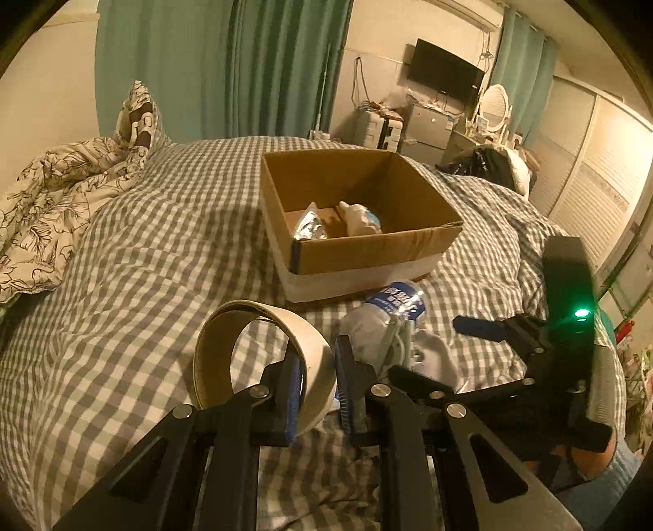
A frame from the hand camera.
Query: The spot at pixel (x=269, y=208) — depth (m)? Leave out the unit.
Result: 0.282
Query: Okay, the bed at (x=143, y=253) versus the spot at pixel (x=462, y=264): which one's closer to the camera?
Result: bed at (x=143, y=253)
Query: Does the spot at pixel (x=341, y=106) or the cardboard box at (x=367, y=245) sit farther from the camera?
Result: spot at pixel (x=341, y=106)
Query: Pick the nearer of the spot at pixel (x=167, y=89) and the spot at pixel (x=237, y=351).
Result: spot at pixel (x=237, y=351)
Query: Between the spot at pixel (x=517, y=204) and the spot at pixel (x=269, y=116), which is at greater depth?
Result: spot at pixel (x=269, y=116)
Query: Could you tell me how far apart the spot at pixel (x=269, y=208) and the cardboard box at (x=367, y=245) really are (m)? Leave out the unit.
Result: 0.128
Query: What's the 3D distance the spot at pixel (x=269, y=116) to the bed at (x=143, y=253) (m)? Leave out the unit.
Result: 2.094
